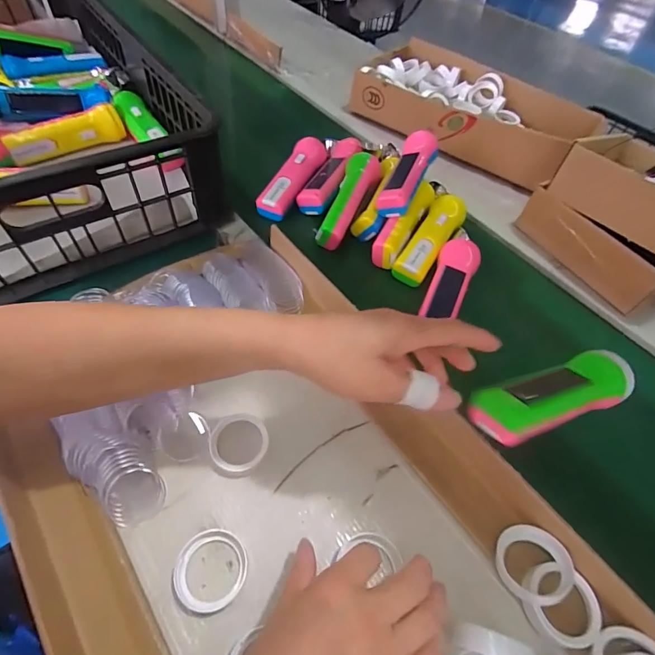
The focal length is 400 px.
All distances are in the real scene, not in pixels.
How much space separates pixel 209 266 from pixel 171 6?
3.344 feet

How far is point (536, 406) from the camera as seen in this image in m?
0.307

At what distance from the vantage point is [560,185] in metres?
0.531

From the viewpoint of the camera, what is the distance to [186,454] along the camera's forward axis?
0.362m

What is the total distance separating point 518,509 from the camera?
1.091 feet

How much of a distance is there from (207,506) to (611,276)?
0.547 metres

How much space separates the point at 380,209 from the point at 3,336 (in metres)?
0.428

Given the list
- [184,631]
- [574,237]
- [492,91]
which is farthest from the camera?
[492,91]

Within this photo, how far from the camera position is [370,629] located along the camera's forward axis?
229mm

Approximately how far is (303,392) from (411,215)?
0.979 feet

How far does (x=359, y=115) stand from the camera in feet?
2.484

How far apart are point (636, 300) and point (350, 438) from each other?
406 millimetres

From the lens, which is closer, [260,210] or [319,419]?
[319,419]

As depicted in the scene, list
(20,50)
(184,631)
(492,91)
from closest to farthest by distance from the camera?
(184,631)
(20,50)
(492,91)

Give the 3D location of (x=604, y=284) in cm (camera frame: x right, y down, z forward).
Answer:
(36.4, -5.7, 51.8)

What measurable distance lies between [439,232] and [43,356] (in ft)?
1.561

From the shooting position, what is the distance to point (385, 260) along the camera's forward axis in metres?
0.520

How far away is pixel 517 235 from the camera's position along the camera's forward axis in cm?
60.5

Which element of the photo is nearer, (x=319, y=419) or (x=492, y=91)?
(x=319, y=419)

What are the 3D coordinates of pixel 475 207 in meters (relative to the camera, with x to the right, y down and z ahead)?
(0.234, -0.190, 0.626)

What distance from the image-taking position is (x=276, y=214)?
0.554 meters

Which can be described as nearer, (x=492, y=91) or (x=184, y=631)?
(x=184, y=631)

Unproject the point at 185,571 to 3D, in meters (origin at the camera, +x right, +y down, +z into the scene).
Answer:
(-0.110, 0.190, 0.308)
